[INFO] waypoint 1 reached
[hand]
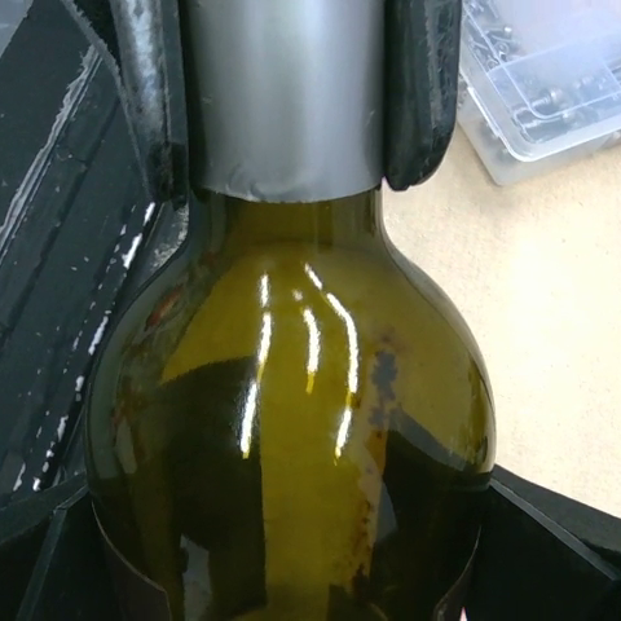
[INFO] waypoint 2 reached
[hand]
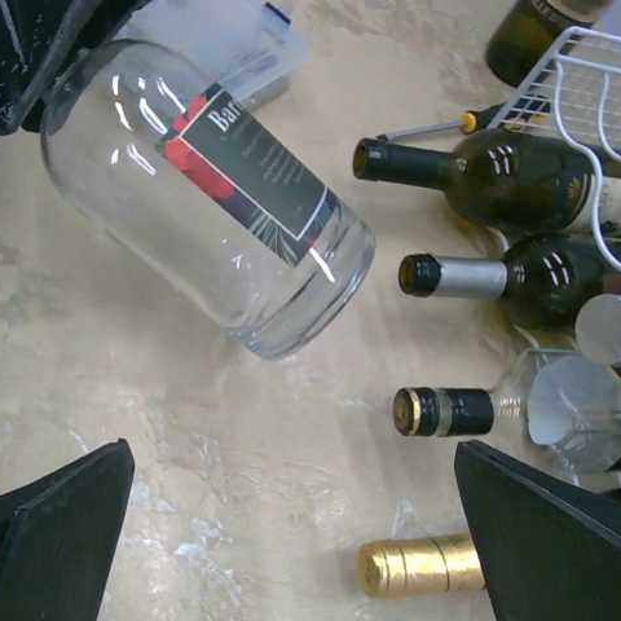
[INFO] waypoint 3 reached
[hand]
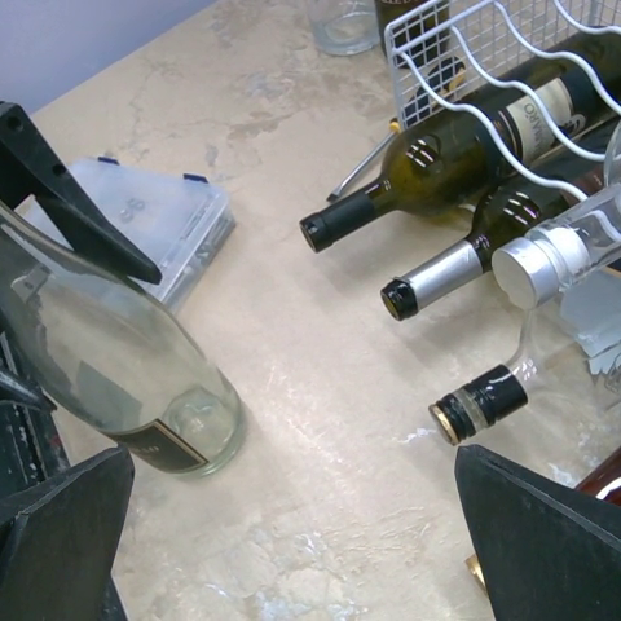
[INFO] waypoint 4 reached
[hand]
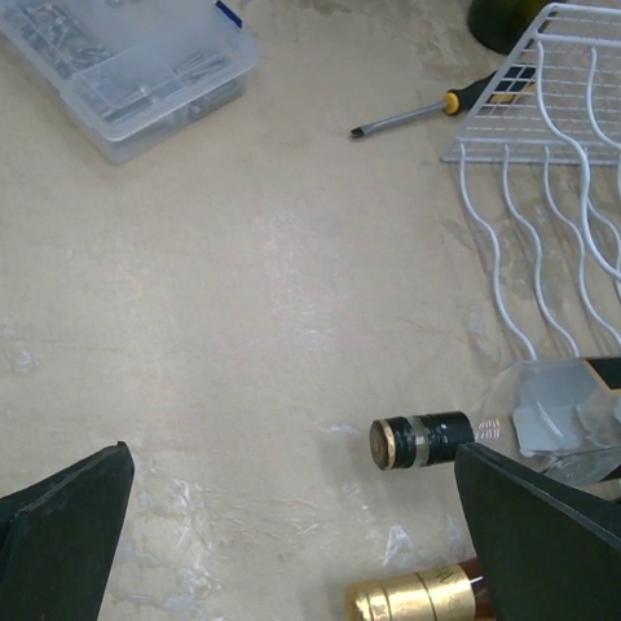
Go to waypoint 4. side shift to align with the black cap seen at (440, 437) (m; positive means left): -0.081
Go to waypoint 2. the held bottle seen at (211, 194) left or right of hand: left
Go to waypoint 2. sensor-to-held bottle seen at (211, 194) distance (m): 0.247
